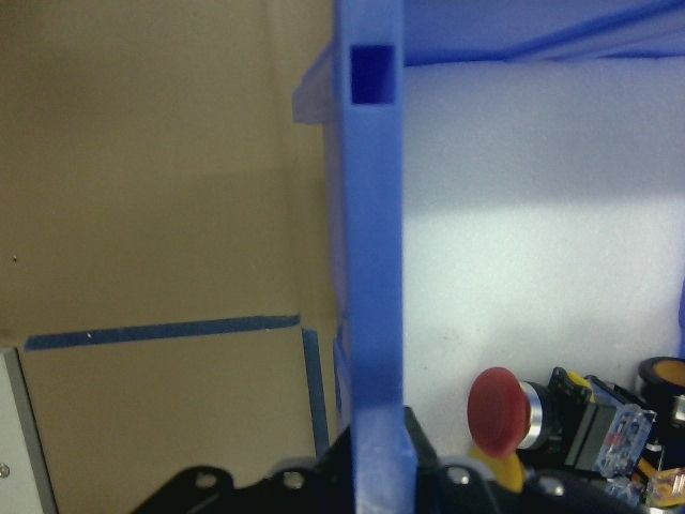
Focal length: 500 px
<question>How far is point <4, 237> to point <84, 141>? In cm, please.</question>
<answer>7.9 centimetres.</answer>
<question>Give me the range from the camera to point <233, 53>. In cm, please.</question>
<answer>29.2 centimetres.</answer>
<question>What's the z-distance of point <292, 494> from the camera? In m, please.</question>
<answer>0.109 metres.</answer>
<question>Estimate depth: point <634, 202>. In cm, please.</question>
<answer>30.0 centimetres.</answer>
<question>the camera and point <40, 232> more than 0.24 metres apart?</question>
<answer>Yes.</answer>
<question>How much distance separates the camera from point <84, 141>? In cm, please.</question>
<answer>29.7 centimetres.</answer>
